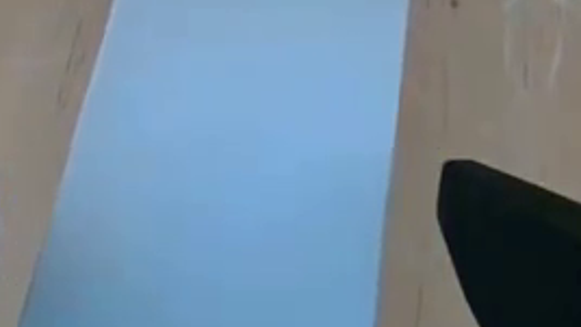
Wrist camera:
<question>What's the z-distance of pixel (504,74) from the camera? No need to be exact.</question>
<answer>0.19 m</answer>
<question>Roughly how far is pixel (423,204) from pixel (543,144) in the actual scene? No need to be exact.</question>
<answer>0.03 m</answer>
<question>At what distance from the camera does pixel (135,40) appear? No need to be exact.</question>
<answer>0.11 m</answer>
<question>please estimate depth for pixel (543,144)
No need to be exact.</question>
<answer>0.18 m</answer>
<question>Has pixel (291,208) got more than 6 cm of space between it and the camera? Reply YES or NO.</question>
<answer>YES</answer>
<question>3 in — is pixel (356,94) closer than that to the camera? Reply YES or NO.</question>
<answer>NO</answer>
